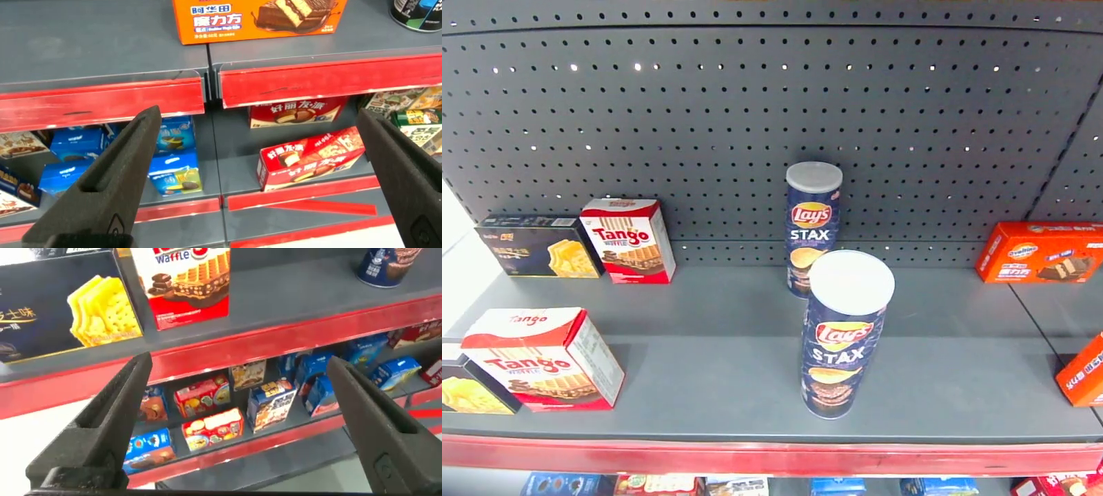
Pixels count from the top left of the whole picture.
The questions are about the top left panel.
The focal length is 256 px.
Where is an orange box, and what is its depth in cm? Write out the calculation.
Pixel: (259, 10)
Edge pixels: (175, 13), (341, 13)
Size in the image = 341 - 175 = 166 px
Physical size ≈ 18.5 cm
Distance = focal length * physical size / size in the image = 256 * 18.5 / 166 = 28.5 cm
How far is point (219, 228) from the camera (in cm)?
90.8
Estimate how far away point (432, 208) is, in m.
0.073
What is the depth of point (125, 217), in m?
0.085
